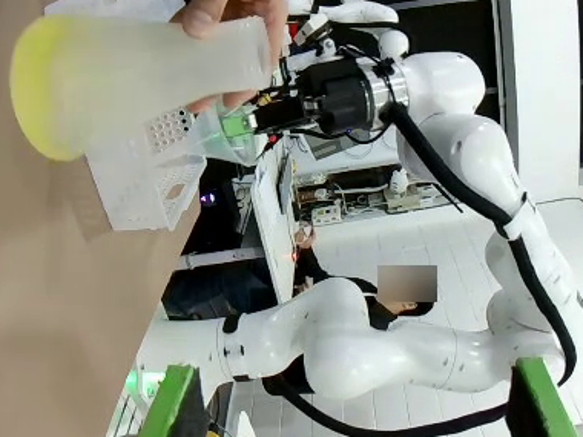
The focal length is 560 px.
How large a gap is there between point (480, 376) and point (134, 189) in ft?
1.95

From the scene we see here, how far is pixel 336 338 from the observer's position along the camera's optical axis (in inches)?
31.96

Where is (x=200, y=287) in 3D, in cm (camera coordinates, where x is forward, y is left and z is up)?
(255.6, 42.8, -31.9)

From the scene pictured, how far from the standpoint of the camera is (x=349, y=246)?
4.78 metres

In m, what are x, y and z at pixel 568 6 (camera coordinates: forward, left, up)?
(4.088, -2.320, 1.831)

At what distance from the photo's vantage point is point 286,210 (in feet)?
8.21

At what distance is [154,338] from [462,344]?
51.1cm

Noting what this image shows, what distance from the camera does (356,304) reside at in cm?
89.0

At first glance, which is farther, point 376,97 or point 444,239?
point 444,239

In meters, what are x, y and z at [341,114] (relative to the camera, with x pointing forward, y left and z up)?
(0.655, -0.058, 0.125)

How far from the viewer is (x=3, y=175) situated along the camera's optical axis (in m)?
0.43

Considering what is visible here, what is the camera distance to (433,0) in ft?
14.40

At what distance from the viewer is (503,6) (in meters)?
4.25

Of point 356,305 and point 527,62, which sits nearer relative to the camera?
point 356,305

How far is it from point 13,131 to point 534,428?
18.48 inches

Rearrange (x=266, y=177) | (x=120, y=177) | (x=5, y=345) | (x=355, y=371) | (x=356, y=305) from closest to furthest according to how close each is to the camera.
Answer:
(x=5, y=345)
(x=120, y=177)
(x=355, y=371)
(x=356, y=305)
(x=266, y=177)

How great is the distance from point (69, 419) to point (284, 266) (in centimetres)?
188.0

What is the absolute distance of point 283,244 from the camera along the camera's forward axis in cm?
232.6

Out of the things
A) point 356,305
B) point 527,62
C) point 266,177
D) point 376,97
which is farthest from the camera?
point 527,62

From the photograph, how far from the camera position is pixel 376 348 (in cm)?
81.5

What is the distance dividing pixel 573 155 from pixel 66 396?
5.21m

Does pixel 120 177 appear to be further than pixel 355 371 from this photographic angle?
No

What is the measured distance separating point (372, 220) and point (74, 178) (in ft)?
15.14
